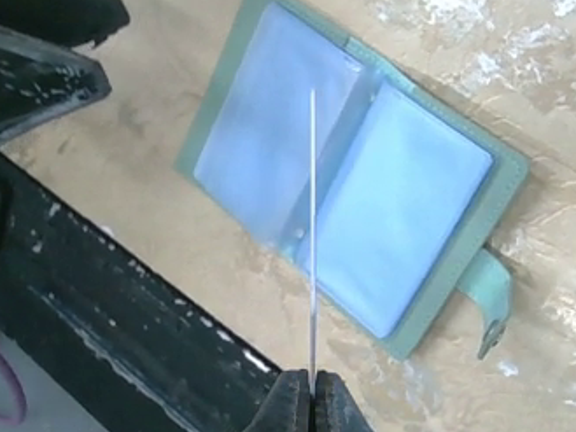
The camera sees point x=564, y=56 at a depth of 259mm.
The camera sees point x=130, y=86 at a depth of 386mm.
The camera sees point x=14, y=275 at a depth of 456mm.
